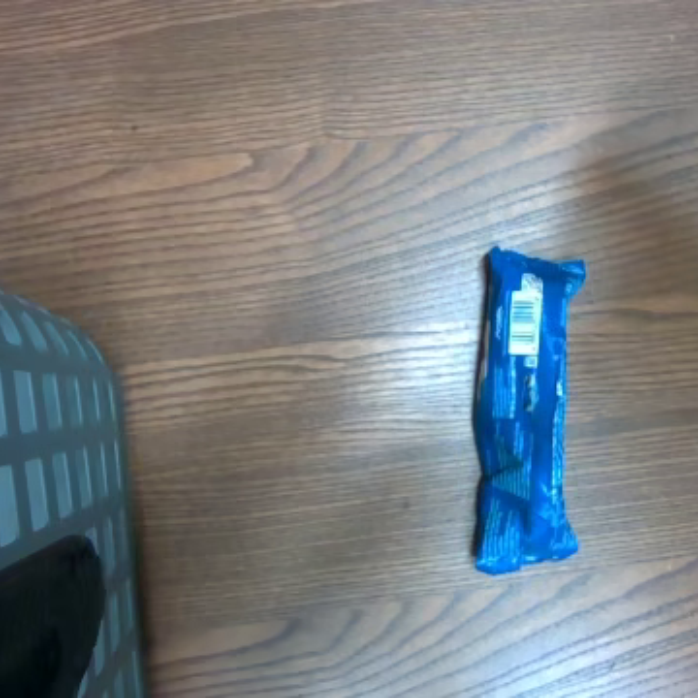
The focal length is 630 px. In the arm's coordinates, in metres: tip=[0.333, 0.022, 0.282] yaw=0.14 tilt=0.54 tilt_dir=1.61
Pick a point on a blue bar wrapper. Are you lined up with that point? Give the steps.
Blue bar wrapper: pixel (524, 534)
Spot straight below the gripper: (393, 444)
Gap right in the picture ≈ 0.077 m
Gap up in the picture ≈ -0.050 m
Picture right, in the arm's axes = (cos(yaw), sin(yaw)) = (cos(0.14), sin(0.14)) = (0.990, 0.140)
Picture up, in the arm's axes = (-sin(yaw), cos(yaw)) = (-0.140, 0.990)
Move = gap right * picture right + gap up * picture up = 0.077 * (0.990, 0.140) + (-0.050) * (-0.140, 0.990) = (0.083, -0.039) m
Goal = tip + move = (0.333, 0.022) + (0.083, -0.039) = (0.416, -0.017) m
Length of the move = sqrt(0.083^2 + (-0.039)^2) = 0.092 m
Lined up (within 0.02 m)? 0.092 >= 0.02, so no
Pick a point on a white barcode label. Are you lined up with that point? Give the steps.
White barcode label: pixel (524, 299)
Spot straight below the gripper: (393, 444)
Gap right in the picture ≈ 0.074 m
Gap up in the picture ≈ 0.087 m
Picture right, in the arm's axes = (cos(yaw), sin(yaw)) = (cos(0.14), sin(0.14)) = (0.990, 0.140)
Picture up, in the arm's axes = (-sin(yaw), cos(yaw)) = (-0.140, 0.990)
Move = gap right * picture right + gap up * picture up = 0.074 * (0.990, 0.140) + 0.087 * (-0.140, 0.990) = (0.061, 0.096) m
Goal = tip + move = (0.333, 0.022) + (0.061, 0.096) = (0.394, 0.118) m
Length of the move = sqrt(0.061^2 + 0.096^2) = 0.114 m
Lined up (within 0.02 m)? 0.114 >= 0.02, so no
